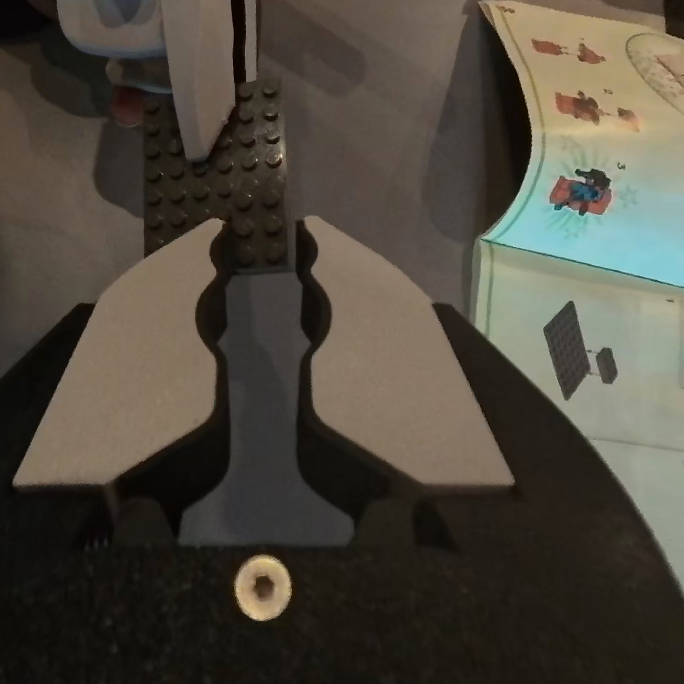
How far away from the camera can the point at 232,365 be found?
22.8cm

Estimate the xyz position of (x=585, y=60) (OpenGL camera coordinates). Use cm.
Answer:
(14.4, 17.3, -28.8)

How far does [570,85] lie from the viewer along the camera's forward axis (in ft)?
0.89

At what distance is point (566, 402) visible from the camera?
302mm

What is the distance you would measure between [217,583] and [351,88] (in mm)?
270

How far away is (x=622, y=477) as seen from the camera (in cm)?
31.5

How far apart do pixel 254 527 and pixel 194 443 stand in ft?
0.58

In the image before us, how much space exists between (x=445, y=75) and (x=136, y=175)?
0.660 feet

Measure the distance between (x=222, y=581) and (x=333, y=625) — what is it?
12mm

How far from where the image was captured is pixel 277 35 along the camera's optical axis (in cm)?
24.2

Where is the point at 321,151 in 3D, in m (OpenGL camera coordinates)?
(-0.013, 0.108, -0.251)

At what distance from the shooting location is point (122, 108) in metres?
0.15

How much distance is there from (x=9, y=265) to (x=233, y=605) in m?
0.20

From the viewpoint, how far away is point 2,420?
0.219 ft

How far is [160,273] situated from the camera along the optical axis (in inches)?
3.82

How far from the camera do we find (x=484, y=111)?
0.972 feet

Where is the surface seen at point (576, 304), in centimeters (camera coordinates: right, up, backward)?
(13.3, 2.8, -30.7)
